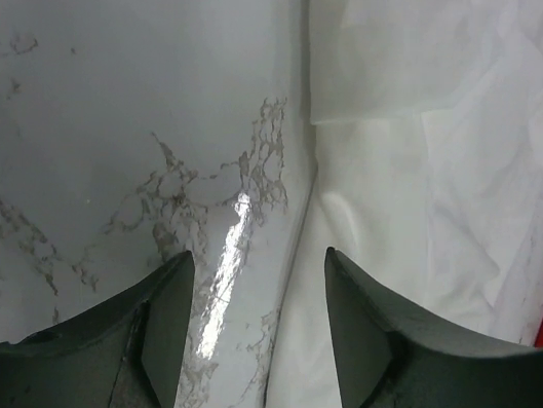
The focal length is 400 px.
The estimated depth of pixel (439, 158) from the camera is 232 mm.
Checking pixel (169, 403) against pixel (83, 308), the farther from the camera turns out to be pixel (83, 308).
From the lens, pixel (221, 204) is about 155 mm away.
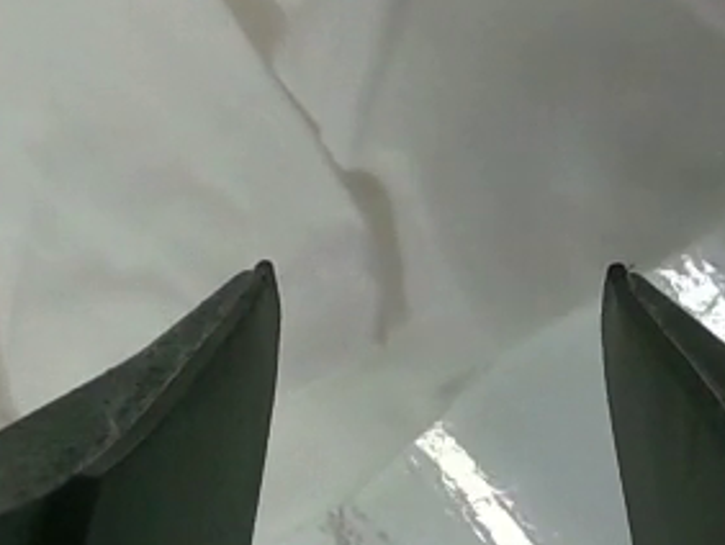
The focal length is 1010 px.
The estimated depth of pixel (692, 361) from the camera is 104 mm.
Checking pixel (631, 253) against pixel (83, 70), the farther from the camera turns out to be pixel (83, 70).
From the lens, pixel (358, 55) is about 183 mm away.
